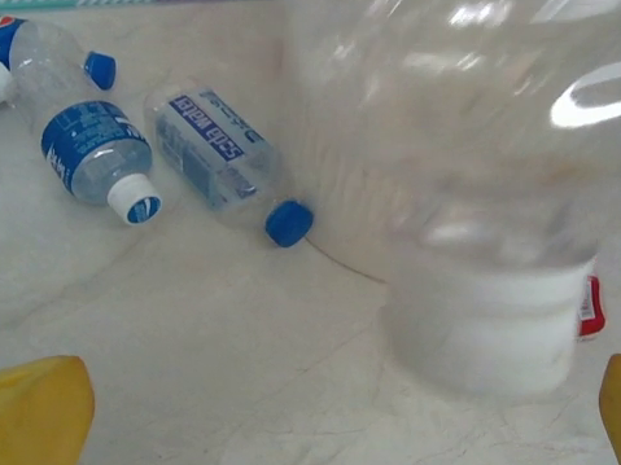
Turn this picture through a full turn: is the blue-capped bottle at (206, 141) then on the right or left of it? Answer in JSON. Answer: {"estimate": "left"}
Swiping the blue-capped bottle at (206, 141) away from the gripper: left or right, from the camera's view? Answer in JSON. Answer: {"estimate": "left"}
